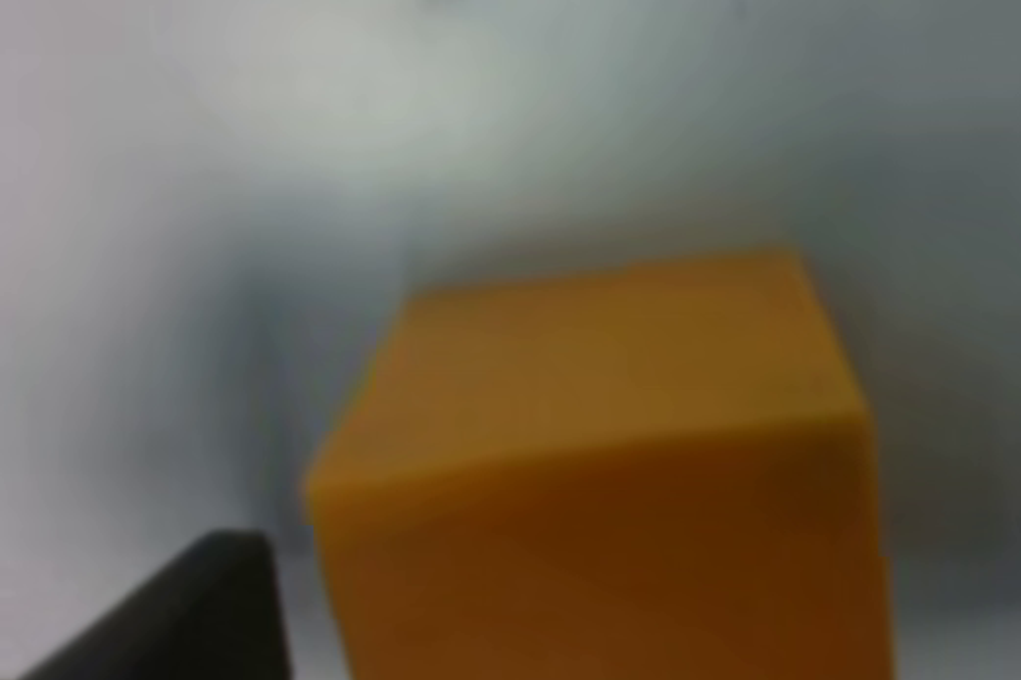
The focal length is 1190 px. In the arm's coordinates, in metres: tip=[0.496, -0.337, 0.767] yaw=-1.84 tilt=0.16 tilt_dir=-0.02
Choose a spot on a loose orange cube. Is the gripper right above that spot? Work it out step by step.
Loose orange cube: pixel (610, 490)
Spot straight below the gripper: (655, 573)
Offset right in the image ≈ -0.004 m
Offset up in the image ≈ 0.021 m
Image right, in the arm's axes = (cos(yaw), sin(yaw)) = (cos(-1.84), sin(-1.84)) = (-0.266, -0.964)
Image up, in the arm's axes = (-sin(yaw), cos(yaw)) = (0.964, -0.266)
Move = offset right * image right + offset up * image up = -0.004 * (-0.266, -0.964) + 0.021 * (0.964, -0.266) = (0.021, -0.002) m
Goal = tip + move = (0.496, -0.337) + (0.021, -0.002) = (0.517, -0.339) m
Length of the move = sqrt(0.021^2 + (-0.002)^2) = 0.021 m
Lined up (within 0.02 m)? 0.021 >= 0.02, so no
